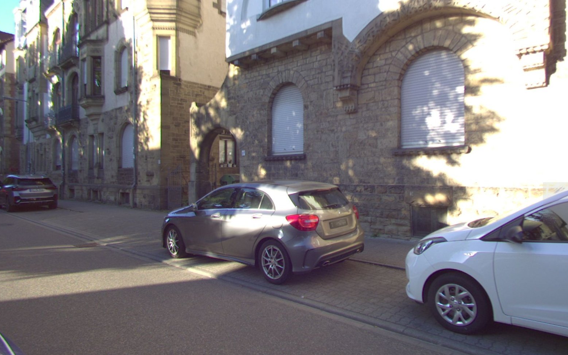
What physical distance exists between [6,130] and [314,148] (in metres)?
38.3

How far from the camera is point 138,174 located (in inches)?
643

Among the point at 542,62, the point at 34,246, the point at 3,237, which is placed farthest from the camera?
the point at 3,237

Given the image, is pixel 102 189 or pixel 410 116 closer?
pixel 410 116

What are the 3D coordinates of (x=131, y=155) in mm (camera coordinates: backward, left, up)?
(-17288, 7096, 988)

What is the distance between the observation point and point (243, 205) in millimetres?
5684

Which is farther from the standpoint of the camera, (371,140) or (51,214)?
(51,214)

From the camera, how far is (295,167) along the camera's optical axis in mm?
9922

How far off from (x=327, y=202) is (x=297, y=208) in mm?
542

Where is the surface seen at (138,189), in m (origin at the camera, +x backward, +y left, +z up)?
(-16.15, 6.33, -0.51)

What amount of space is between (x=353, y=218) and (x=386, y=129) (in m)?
3.15

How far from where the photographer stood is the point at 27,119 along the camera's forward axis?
28022mm

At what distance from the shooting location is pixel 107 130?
61.3 ft

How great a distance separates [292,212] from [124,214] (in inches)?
445

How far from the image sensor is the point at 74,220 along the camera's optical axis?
42.1 ft

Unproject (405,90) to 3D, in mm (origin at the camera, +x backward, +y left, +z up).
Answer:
(-7858, -2692, 1855)

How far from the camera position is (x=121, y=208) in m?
16.6

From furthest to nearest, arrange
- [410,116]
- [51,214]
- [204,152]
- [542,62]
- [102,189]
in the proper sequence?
[102,189] > [51,214] > [204,152] > [410,116] > [542,62]

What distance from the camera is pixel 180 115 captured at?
1574 centimetres

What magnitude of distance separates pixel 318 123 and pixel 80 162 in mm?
17578

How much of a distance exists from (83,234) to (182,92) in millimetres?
7754

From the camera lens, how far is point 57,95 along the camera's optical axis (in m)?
25.2

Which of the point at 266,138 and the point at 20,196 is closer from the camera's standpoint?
the point at 266,138
